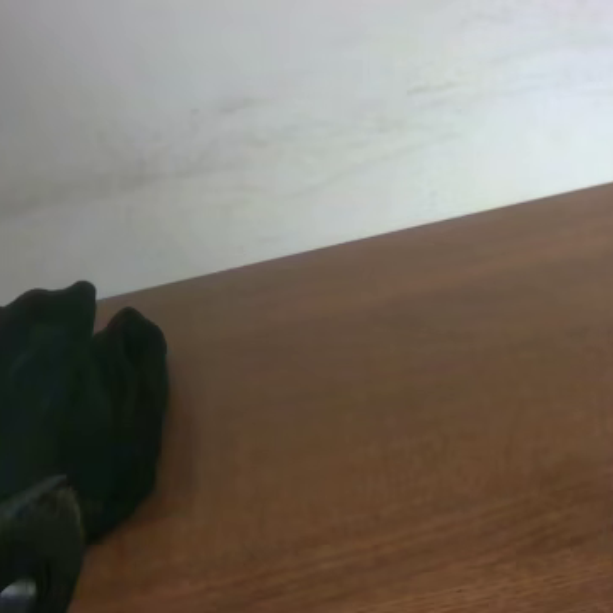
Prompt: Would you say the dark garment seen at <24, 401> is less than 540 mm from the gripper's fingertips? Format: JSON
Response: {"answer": true}

